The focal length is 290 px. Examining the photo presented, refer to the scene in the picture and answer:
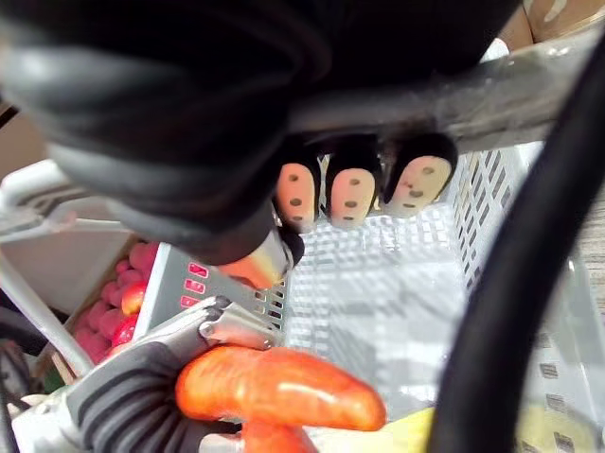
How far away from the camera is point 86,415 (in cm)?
11.2

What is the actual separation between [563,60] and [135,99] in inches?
3.54

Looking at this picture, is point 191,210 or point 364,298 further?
point 364,298

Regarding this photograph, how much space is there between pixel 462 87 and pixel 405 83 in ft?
0.043

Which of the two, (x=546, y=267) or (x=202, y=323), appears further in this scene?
(x=202, y=323)

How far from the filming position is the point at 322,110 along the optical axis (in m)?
0.074

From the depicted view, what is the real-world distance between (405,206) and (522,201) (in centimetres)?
3.2

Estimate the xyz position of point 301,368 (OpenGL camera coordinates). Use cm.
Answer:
(0.0, -5.0, -10.0)

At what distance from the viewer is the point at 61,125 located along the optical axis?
48 millimetres

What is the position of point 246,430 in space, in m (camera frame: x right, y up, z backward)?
(-0.021, -0.078, -0.106)

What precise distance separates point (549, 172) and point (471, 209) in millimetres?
247

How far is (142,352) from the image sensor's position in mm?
120

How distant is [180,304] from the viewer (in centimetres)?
28.9

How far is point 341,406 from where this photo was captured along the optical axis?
88 mm

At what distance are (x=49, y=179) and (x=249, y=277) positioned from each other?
7.2 cm

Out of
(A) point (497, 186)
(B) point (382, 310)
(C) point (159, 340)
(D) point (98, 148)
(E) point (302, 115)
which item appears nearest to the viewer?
(D) point (98, 148)

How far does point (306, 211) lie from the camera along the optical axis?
0.322ft

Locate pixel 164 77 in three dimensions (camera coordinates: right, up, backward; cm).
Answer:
(-2.2, 2.4, -4.7)

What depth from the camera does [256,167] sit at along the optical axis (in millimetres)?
63

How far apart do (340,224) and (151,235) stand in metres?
0.063

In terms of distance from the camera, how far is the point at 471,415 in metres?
0.068

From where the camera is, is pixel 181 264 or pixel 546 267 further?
pixel 181 264

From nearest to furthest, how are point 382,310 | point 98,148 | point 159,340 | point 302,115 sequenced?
point 98,148 → point 302,115 → point 159,340 → point 382,310
